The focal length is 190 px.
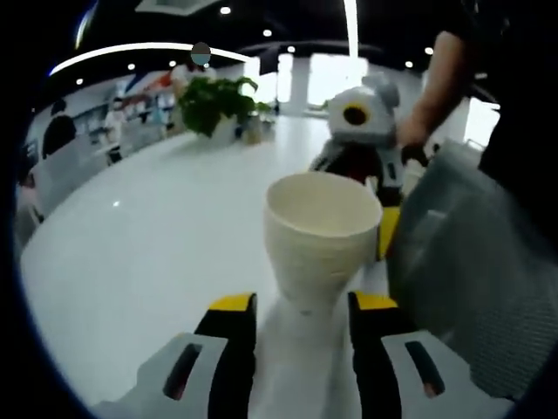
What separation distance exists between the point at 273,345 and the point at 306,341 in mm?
29

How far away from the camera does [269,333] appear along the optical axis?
14.0 centimetres

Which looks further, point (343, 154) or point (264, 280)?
point (343, 154)

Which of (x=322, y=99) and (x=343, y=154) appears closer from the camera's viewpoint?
(x=343, y=154)

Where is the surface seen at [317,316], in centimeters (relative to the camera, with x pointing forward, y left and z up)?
(15.7, -1.9, -9.6)

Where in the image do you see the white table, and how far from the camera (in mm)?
(148, 262), 183 mm

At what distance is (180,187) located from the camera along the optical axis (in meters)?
0.360

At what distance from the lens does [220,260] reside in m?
0.206

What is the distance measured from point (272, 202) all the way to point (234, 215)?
0.191m

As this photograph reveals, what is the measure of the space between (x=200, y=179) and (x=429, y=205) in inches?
17.97

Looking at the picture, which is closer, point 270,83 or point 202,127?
point 202,127

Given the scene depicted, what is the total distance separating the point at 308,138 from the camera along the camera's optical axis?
0.801 meters

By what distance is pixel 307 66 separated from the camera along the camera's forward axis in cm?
400.4

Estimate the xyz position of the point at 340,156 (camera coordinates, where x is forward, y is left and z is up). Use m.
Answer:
(0.214, -0.051, 0.070)

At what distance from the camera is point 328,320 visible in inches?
6.03

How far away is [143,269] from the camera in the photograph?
17.2cm

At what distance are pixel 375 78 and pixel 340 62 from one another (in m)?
5.503

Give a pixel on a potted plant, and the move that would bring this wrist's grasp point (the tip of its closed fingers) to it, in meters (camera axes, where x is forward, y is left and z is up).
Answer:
[214,105], offset (0.394, 0.292, 0.433)

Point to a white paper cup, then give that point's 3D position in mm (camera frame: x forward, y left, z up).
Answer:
(320,240), at (82, -10, -11)

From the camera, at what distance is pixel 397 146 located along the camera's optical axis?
0.623ft
